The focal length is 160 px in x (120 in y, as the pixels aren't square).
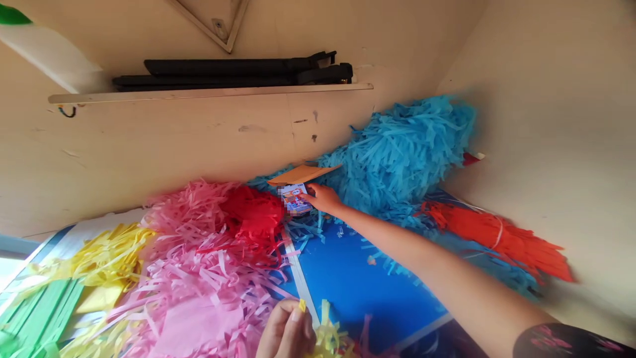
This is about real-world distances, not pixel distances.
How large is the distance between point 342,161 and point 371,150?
0.100 metres

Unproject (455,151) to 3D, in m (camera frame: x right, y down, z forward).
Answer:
(0.360, -0.099, 0.423)

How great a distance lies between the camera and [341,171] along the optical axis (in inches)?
19.24

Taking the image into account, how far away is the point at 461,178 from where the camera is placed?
0.527m

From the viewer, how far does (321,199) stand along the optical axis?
0.404 m

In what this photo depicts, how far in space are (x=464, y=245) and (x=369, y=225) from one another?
0.923 feet

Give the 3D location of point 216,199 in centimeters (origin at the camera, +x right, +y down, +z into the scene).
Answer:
(-31.5, 8.2, 46.7)

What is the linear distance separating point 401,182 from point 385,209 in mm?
120

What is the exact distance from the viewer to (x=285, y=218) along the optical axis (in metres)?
0.463

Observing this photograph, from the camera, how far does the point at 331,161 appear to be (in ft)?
1.700

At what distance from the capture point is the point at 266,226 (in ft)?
1.377

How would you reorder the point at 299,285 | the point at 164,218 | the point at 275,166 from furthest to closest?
the point at 275,166
the point at 164,218
the point at 299,285

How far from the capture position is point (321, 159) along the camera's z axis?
55.3 centimetres

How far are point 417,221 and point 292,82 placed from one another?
52.6 centimetres

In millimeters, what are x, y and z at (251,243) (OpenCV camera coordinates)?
(-182, 223, 406)

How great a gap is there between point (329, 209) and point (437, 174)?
35.3 centimetres

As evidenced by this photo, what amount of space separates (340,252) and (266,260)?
18.4 cm

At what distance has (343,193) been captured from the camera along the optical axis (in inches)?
18.01

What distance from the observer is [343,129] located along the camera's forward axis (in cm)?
53.5

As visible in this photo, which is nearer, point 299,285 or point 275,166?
point 299,285

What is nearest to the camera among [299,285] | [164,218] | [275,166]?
[299,285]

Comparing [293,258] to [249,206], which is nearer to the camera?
[293,258]

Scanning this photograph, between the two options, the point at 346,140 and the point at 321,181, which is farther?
the point at 346,140
